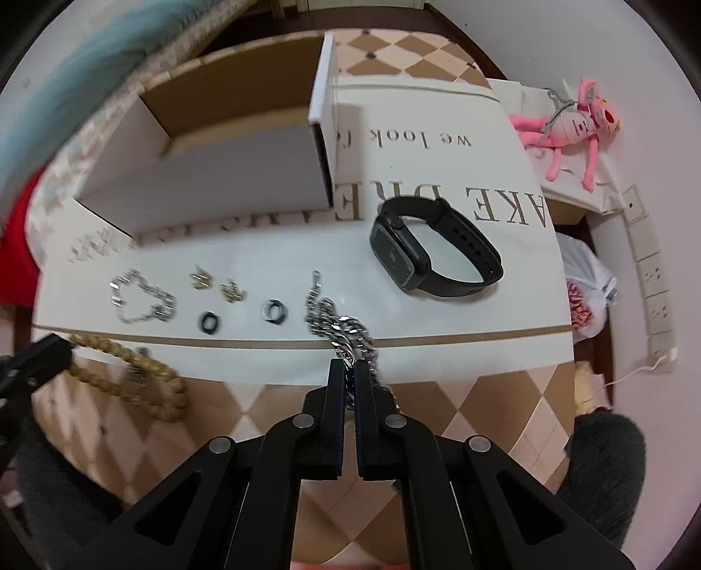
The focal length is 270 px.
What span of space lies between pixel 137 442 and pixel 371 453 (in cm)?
18.7

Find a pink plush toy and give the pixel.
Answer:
(570, 127)

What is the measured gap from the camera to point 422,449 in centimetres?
6.6

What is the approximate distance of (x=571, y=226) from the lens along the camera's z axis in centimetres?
55.7

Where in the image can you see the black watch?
(432,259)

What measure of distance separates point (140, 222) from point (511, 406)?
28.4cm

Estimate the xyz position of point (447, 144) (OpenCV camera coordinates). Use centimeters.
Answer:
(7.7, -11.8, 17.4)

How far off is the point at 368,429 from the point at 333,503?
9.2 centimetres

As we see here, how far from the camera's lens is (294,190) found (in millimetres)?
143

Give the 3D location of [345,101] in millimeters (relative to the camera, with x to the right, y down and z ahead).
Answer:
(-2, -171, 190)

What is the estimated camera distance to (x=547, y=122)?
43.3cm

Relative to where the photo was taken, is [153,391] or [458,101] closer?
[153,391]

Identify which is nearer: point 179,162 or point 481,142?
point 179,162

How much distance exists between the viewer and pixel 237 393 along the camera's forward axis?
0.462ft

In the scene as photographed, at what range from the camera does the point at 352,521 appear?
12.0 centimetres

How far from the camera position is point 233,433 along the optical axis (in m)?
0.135

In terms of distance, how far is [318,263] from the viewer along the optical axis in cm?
15.6

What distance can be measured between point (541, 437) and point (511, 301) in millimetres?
94

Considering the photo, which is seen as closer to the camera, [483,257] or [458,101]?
[483,257]

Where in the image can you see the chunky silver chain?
(340, 327)
